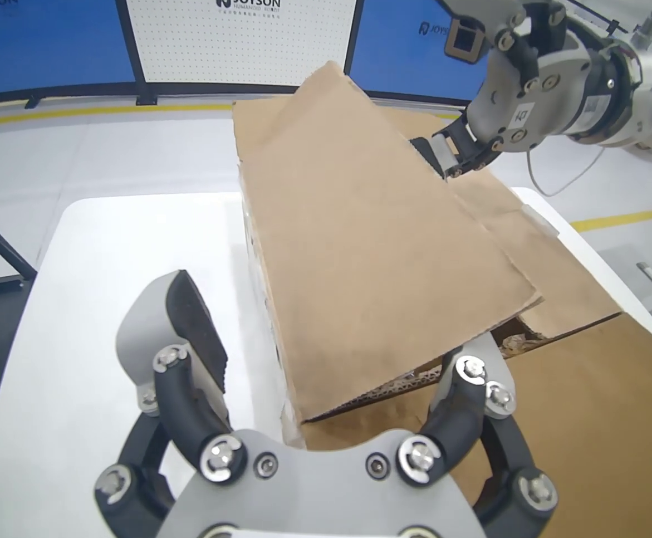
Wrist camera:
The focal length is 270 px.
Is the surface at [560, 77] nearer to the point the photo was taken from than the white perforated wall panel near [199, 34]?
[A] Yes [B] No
[A]
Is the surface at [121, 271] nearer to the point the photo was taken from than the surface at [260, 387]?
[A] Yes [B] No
[B]
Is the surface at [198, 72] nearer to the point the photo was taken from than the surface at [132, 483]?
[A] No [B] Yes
[A]
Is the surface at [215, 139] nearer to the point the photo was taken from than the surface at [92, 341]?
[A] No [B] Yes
[A]
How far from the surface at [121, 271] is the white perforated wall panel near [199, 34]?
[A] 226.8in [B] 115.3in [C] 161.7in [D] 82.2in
[D]
